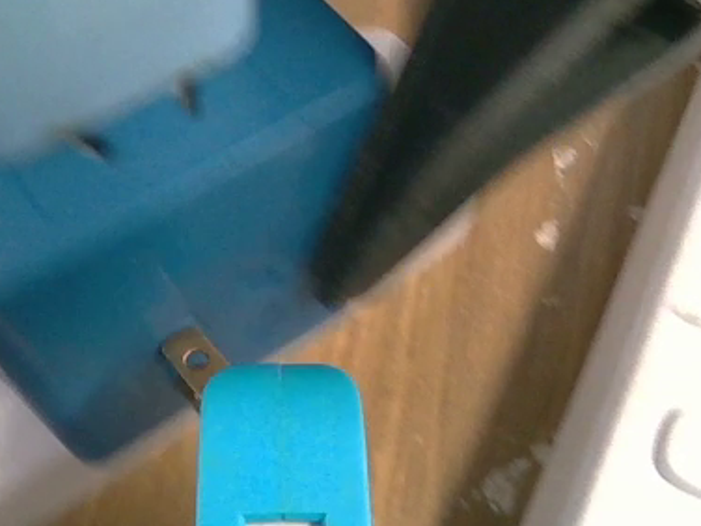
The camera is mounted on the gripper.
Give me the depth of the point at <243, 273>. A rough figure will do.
~10 centimeters
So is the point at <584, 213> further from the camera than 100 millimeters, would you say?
Yep
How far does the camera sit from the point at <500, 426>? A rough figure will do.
~17 centimeters
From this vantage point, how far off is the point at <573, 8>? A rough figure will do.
~8 centimeters
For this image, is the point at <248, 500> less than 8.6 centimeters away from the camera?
Yep
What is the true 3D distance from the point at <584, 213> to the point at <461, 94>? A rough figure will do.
~12 centimeters
